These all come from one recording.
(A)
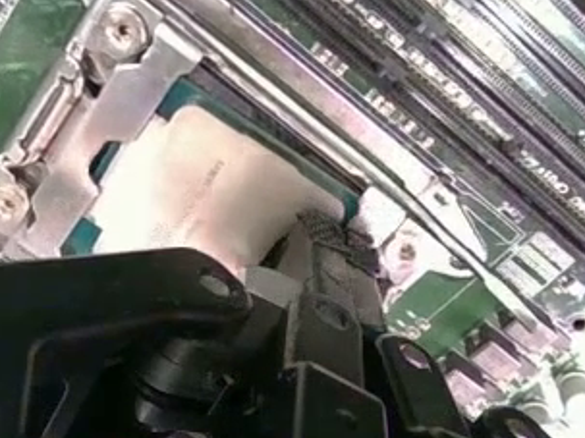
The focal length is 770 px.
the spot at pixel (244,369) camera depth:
11.2cm
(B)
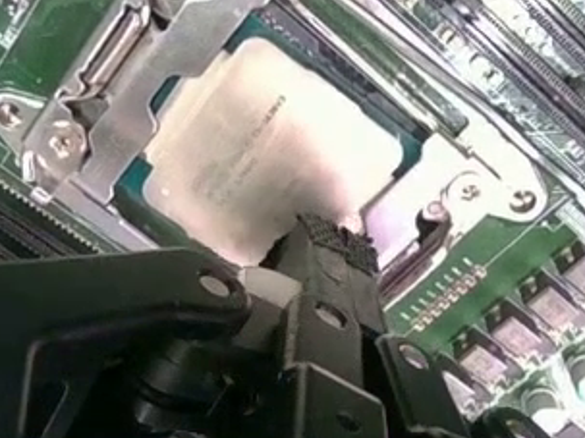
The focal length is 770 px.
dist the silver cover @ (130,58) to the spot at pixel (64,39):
1.6cm
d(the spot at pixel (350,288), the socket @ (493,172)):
4.4cm
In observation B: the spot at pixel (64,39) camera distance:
15.5cm
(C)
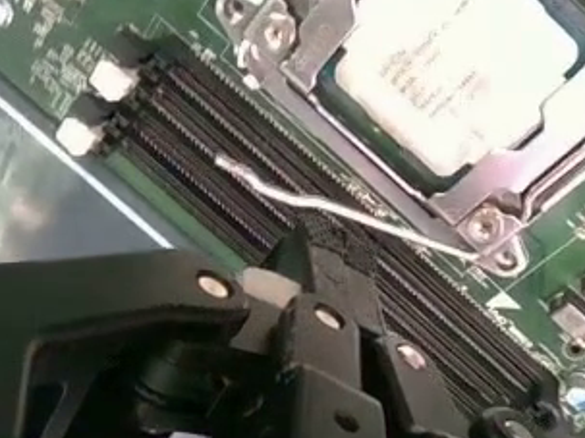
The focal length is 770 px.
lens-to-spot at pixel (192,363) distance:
10.5cm
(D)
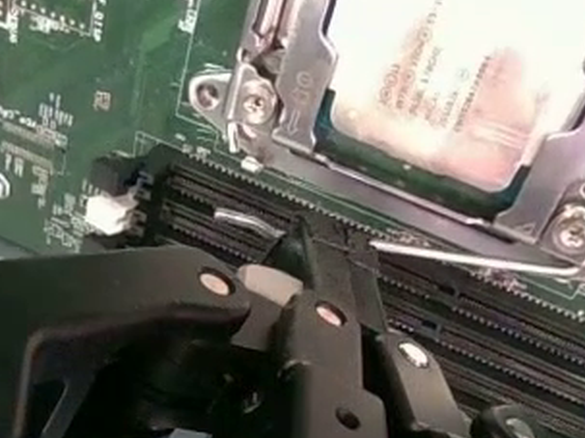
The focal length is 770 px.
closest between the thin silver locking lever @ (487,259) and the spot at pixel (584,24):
the spot at pixel (584,24)
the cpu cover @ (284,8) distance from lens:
15.2cm
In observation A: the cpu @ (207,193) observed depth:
15.3cm
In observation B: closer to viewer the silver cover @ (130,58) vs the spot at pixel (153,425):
the spot at pixel (153,425)
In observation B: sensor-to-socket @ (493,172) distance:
16.0cm
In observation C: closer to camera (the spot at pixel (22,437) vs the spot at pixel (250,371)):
the spot at pixel (22,437)
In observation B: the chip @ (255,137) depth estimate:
15.3cm
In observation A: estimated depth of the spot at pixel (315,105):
15.0cm
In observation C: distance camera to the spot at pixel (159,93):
20.5cm
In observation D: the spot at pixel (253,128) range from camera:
16.7cm
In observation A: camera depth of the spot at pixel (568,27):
14.0cm
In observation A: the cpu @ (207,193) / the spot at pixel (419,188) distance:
4.2cm
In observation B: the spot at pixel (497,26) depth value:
14.7cm
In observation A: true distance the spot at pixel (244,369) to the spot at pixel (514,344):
8.2cm
